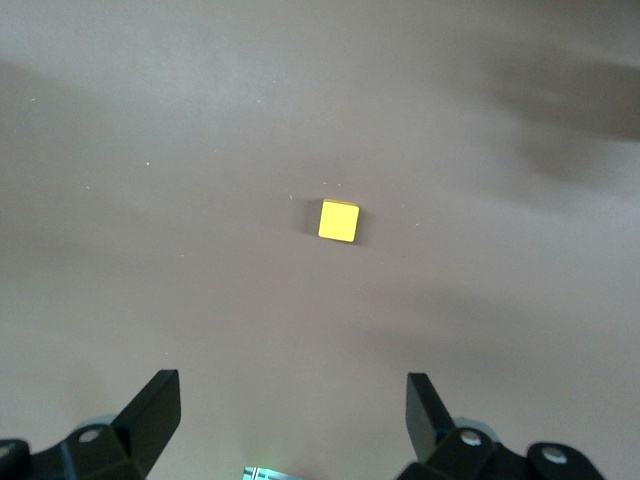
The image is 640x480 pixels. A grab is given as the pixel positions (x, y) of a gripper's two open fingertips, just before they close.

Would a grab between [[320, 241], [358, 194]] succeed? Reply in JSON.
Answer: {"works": true}

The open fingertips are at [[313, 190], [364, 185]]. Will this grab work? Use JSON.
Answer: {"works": false, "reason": "slips"}

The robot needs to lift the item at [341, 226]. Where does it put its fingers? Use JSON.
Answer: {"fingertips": [[315, 215], [362, 222]]}

